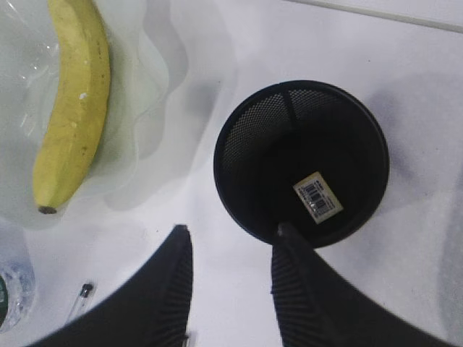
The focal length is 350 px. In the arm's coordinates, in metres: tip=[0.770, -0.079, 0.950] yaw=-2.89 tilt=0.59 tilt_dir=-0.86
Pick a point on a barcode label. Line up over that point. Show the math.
Barcode label: at (317, 197)
Going straight down, the gripper lands at: (260, 222)
Offset right in the image ≈ 0.025 m
Offset up in the image ≈ 0.011 m
Image right, in the arm's axes = (cos(yaw), sin(yaw)) = (cos(-2.89), sin(-2.89)) = (-0.969, -0.249)
Image up, in the arm's axes = (-sin(yaw), cos(yaw)) = (0.249, -0.969)
Move = offset right × image right + offset up × image up = 0.025 × (-0.969, -0.249) + 0.011 × (0.249, -0.969) = (-0.021, -0.017) m
Target = tip + move = (0.770, -0.079) + (-0.021, -0.017) = (0.749, -0.096) m
Distance to move = √((-0.021)² + (-0.017)²) = 0.027 m
Already lined up (within 0.02 m)? 0.027 ≥ 0.02, so no
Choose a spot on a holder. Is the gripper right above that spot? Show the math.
Holder: at (253, 130)
Going straight down, the gripper lands at: (260, 222)
Offset right in the image ≈ -0.009 m
Offset up in the image ≈ 0.052 m
Image right, in the arm's axes = (cos(yaw), sin(yaw)) = (cos(-2.89), sin(-2.89)) = (-0.969, -0.249)
Image up, in the arm's axes = (-sin(yaw), cos(yaw)) = (0.249, -0.969)
Move = offset right × image right + offset up × image up = -0.009 × (-0.969, -0.249) + 0.052 × (0.249, -0.969) = (0.022, -0.048) m
Target = tip + move = (0.770, -0.079) + (0.022, -0.048) = (0.792, -0.127) m
Distance to move = √(0.022² + (-0.048)²) = 0.053 m
Lined up (within 0.02 m)? 0.053 ≥ 0.02, so no
